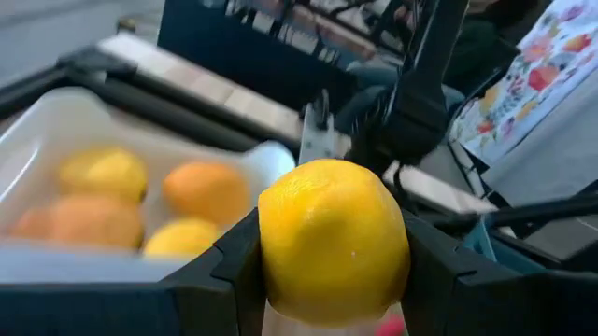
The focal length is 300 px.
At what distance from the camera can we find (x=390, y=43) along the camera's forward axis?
144.3 cm

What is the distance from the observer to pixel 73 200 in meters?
0.19

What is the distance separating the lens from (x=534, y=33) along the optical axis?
2807 millimetres

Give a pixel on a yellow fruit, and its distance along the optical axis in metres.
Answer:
(333, 237), 0.078 metres

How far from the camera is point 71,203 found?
0.622 ft

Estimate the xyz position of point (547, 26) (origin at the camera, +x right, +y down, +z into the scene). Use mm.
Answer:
(2239, -1315, 2726)

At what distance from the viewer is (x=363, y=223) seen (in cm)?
7.9

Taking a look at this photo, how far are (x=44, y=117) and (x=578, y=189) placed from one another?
9.096ft

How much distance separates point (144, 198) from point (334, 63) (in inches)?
47.31

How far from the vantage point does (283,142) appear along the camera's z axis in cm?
42.6

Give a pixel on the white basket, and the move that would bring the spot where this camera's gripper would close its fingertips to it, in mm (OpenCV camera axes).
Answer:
(56,118), offset (-187, -57, 107)

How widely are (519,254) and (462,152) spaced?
3.15 m

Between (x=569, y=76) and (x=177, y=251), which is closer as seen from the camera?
(x=177, y=251)

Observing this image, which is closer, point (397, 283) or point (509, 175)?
point (397, 283)

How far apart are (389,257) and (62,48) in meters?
2.31

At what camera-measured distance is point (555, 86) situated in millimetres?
2494

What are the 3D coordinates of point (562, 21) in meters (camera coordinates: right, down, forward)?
(2.281, -1.299, 2.613)

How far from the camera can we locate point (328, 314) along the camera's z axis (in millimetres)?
80

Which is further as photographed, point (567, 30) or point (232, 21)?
point (567, 30)
